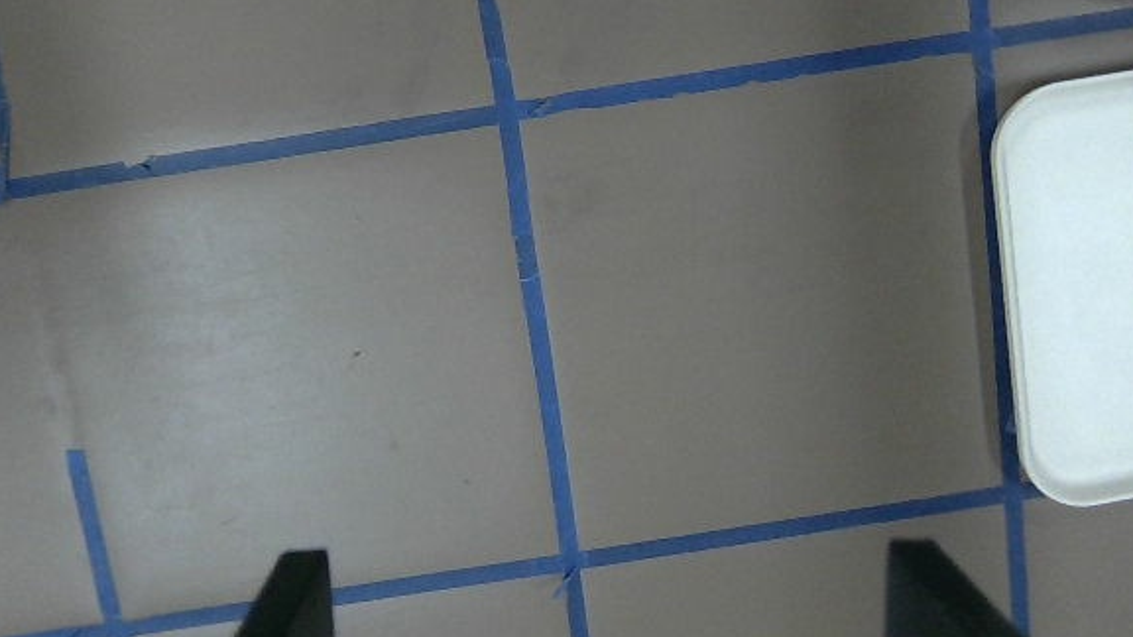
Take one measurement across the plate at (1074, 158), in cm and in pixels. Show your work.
True size ≈ 22.2 cm
Opposite edges: (1075, 81), (1075, 504)
Size in the image = 504 - 81 = 423 px
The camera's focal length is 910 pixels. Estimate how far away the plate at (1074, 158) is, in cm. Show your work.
Distance from the camera = focal length · true size / size in the image = 910 · 22.2 / 423 = 47.8 cm
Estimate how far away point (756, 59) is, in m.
0.455
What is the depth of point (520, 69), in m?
0.453
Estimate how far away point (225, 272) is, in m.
0.464
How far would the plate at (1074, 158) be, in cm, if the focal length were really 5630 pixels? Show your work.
Distance from the camera = focal length · true size / size in the image = 5630 · 22.2 / 423 = 295.5 cm
